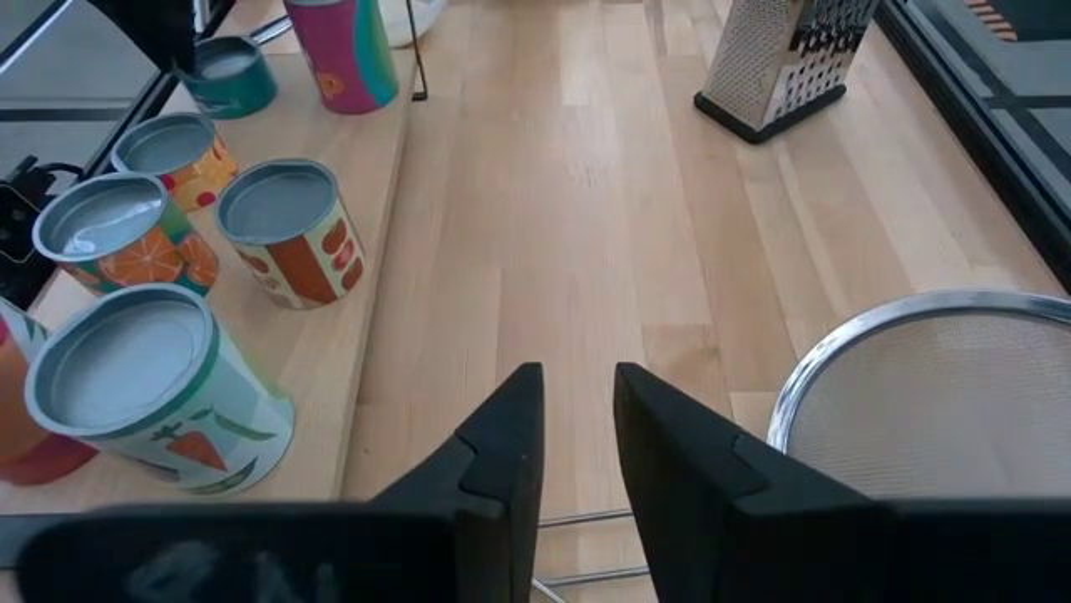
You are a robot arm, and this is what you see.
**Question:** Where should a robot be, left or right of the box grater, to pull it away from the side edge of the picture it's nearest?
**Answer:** Left

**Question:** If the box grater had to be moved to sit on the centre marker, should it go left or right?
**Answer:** Left

